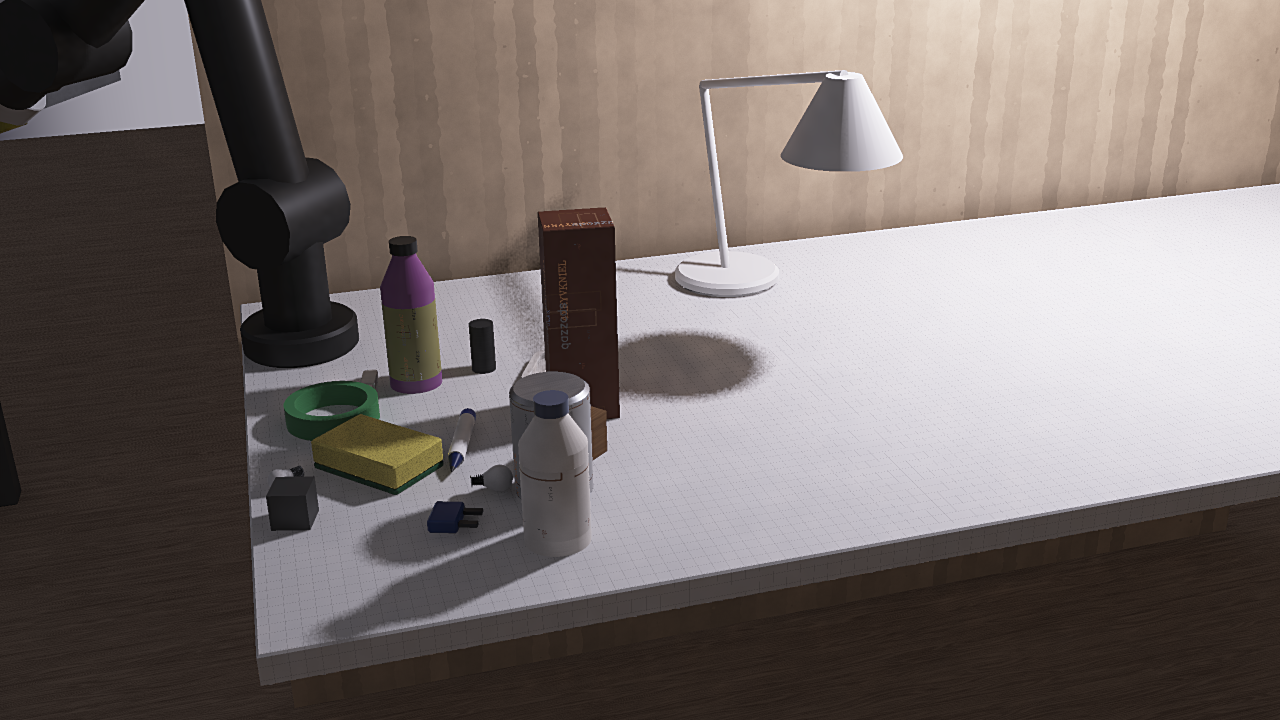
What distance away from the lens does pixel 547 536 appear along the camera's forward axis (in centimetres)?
114.9

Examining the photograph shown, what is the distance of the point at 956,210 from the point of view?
201.4 centimetres

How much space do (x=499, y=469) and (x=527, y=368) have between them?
26.4 centimetres

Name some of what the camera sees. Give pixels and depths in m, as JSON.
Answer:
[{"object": "bottle", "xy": [554, 479], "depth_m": 1.126}, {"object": "bulb", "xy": [494, 478], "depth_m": 1.250}]

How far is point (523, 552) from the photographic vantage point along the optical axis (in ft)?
3.820

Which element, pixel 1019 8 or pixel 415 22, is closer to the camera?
pixel 415 22

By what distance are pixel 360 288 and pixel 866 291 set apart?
677 millimetres

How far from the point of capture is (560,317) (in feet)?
4.417

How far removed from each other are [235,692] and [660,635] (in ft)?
2.209

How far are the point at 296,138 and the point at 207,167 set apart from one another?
360.5 cm

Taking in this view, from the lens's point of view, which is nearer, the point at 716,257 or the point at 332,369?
the point at 332,369

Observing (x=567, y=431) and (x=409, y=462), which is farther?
(x=409, y=462)

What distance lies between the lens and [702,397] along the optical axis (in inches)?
56.91

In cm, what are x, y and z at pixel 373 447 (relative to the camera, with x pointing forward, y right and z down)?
(128.6, -25.8, 8.5)

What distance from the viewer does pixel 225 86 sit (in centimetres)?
144.6

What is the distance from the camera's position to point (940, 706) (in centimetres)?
199.7

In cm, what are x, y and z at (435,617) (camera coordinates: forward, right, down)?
(107.7, -16.6, 20.9)

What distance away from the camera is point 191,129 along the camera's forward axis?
540.3 cm
